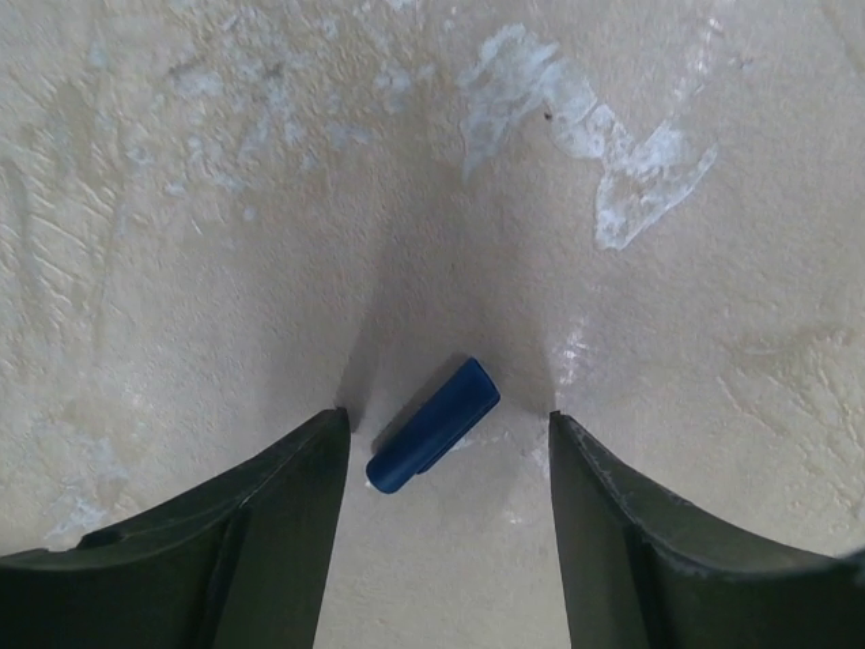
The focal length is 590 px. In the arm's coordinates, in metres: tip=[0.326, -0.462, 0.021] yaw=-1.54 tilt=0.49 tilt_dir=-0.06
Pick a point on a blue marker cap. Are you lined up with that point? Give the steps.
Blue marker cap: pixel (465, 397)
Where the gripper would land: (445, 423)
Gap right in the image ≈ 0.005 m
Gap up in the image ≈ 0.008 m
Image right, in the arm's axes = (cos(yaw), sin(yaw)) = (cos(-1.54), sin(-1.54)) = (0.031, -1.000)
Image up, in the arm's axes = (-sin(yaw), cos(yaw)) = (1.000, 0.031)
Move = gap right × image right + gap up × image up = 0.005 × (0.031, -1.000) + 0.008 × (1.000, 0.031) = (0.008, -0.005) m
Goal = tip + move = (0.326, -0.462) + (0.008, -0.005) = (0.334, -0.467) m
Length of the move = √(0.008² + (-0.005)²) = 0.009 m
Lined up (within 0.02 m)? 0.009 < 0.02, so yes
